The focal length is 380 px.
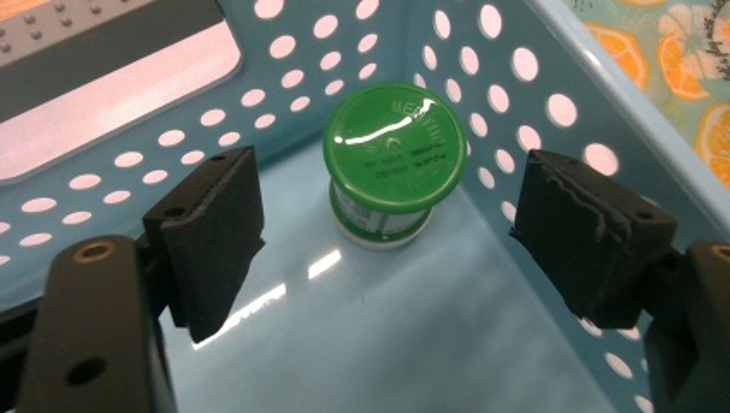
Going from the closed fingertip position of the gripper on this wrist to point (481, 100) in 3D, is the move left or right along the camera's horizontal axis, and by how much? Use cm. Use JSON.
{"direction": "right", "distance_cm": 3.2}

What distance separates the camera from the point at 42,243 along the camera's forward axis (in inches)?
5.14

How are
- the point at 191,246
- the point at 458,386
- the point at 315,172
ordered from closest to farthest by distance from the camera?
1. the point at 191,246
2. the point at 458,386
3. the point at 315,172

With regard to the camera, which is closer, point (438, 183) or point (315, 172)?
point (438, 183)

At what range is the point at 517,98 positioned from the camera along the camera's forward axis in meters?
0.10

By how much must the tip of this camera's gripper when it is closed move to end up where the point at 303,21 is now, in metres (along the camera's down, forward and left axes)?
(-0.051, 0.004, 0.023)

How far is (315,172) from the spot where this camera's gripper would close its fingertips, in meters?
0.06

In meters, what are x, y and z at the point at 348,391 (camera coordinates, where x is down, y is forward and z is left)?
(0.068, 0.137, 0.006)

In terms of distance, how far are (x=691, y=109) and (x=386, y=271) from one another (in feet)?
0.51

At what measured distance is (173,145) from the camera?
130mm

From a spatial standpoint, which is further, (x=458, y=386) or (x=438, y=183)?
(x=458, y=386)

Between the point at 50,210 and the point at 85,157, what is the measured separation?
2.5 centimetres

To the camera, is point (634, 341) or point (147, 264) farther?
point (634, 341)

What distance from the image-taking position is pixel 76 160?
0.11 meters

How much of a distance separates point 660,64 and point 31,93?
0.23 m

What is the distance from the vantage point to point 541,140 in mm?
102

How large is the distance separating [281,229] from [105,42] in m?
0.09

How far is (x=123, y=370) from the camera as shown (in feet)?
0.14

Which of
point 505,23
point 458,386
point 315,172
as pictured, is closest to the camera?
point 505,23

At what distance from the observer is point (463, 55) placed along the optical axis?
0.11 m

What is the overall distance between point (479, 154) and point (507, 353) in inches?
2.99

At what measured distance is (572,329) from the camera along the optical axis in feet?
0.44

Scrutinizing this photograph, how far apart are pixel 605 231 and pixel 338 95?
0.11 m

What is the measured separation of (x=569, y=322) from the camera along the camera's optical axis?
133 millimetres

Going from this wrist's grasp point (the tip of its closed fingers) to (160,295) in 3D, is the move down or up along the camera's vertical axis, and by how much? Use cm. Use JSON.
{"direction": "down", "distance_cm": 2.1}

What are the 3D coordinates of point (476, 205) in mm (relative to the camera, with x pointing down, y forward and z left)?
(0, 153, -45)

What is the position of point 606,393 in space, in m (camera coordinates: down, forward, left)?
(0.067, 0.133, -0.087)
